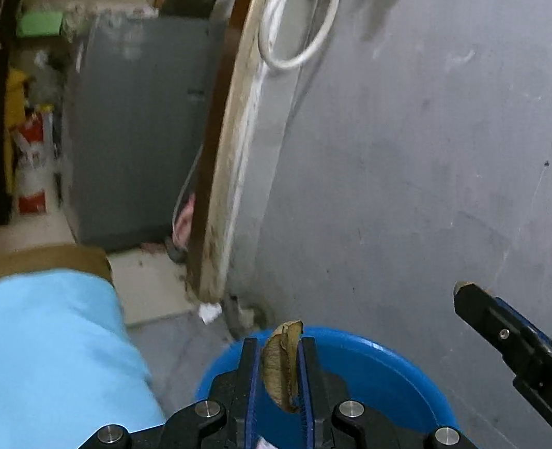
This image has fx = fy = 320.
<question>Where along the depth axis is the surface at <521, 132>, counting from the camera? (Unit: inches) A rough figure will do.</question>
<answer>Maybe 15 inches.</answer>
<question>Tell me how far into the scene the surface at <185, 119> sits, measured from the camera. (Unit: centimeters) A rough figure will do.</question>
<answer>The depth is 102 centimeters.</answer>
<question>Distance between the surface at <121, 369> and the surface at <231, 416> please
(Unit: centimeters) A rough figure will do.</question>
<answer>My estimate is 10 centimeters.</answer>
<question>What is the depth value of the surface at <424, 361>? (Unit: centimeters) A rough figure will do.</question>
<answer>It's about 53 centimeters away.</answer>
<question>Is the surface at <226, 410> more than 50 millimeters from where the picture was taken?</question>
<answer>yes</answer>
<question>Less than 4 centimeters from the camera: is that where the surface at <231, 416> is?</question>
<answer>no</answer>
